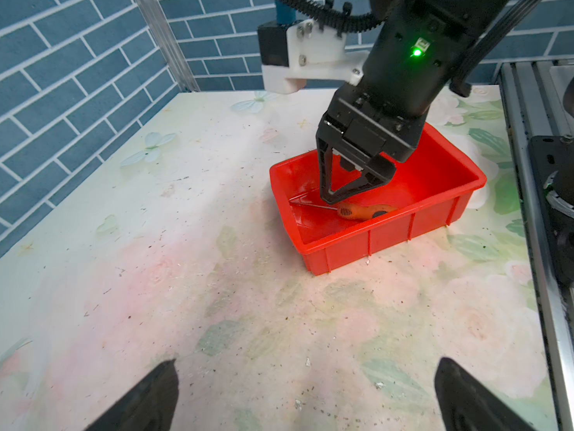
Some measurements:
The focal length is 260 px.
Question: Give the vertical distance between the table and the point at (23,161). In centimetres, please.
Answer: 5.8 centimeters

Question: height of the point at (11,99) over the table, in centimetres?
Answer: 13.2 centimeters

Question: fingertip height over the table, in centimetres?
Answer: 15.7 centimeters

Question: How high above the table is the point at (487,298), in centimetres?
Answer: 0.0 centimeters

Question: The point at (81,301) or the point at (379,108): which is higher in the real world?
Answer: the point at (379,108)

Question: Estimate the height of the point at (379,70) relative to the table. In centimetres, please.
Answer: 17.3 centimeters

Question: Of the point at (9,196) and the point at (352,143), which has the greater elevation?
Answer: the point at (352,143)

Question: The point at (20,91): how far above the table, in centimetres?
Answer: 13.6 centimeters

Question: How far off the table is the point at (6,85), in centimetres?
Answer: 15.1 centimeters

